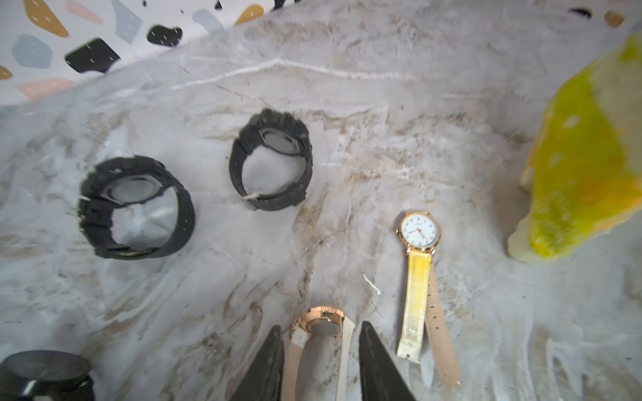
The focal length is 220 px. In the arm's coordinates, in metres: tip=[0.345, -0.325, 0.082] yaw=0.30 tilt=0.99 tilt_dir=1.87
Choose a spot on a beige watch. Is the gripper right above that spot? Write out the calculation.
Beige watch: at (324, 320)
Spot straight below the gripper: (318, 339)
Error right in the image: about 0.005 m
Error up in the image: about 0.011 m
Image right, in the arm's axes = (cos(yaw), sin(yaw)) = (cos(0.30), sin(0.30)) = (0.955, 0.296)
Image up, in the arm's axes = (-sin(yaw), cos(yaw)) = (-0.296, 0.955)
Move = error right * image right + error up * image up = 0.005 * (0.955, 0.296) + 0.011 * (-0.296, 0.955) = (0.002, 0.012) m
Target = tip + move = (0.345, -0.325) + (0.002, 0.012) = (0.347, -0.313) m
Length of the move = sqrt(0.002^2 + 0.012^2) = 0.012 m
Lined up (within 0.02 m)? 0.012 < 0.02, so yes
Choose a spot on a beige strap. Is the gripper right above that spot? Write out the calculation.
Beige strap: at (444, 355)
Spot straight below the gripper: (318, 339)
Error right in the image: about 0.081 m
Error up in the image: about -0.009 m
Image right, in the arm's axes = (cos(yaw), sin(yaw)) = (cos(0.30), sin(0.30)) = (0.955, 0.296)
Image up, in the arm's axes = (-sin(yaw), cos(yaw)) = (-0.296, 0.955)
Move = error right * image right + error up * image up = 0.081 * (0.955, 0.296) + (-0.009) * (-0.296, 0.955) = (0.080, 0.015) m
Target = tip + move = (0.345, -0.325) + (0.080, 0.015) = (0.425, -0.310) m
Length of the move = sqrt(0.080^2 + 0.015^2) = 0.081 m
Lined up (within 0.02 m)? 0.081 >= 0.02, so no
